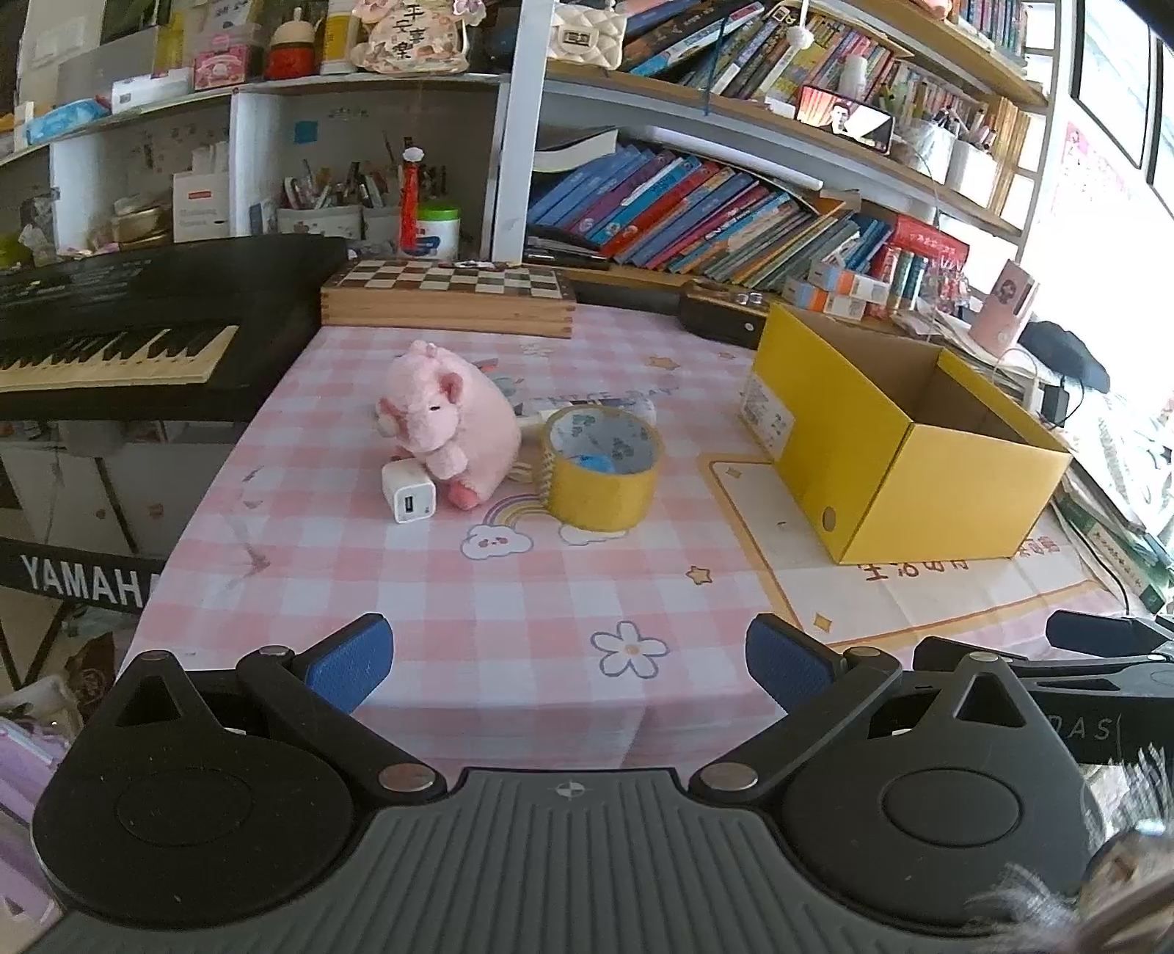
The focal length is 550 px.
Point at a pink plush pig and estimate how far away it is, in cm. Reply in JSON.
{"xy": [451, 414], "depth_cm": 30.6}
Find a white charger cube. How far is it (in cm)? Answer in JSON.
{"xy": [408, 492], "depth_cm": 32.0}
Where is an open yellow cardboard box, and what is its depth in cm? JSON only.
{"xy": [902, 439], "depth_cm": 29.4}
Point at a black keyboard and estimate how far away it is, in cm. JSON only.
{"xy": [132, 330], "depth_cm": 47.6}
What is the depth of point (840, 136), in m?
0.629
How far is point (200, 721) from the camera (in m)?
0.062
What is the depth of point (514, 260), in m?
0.692
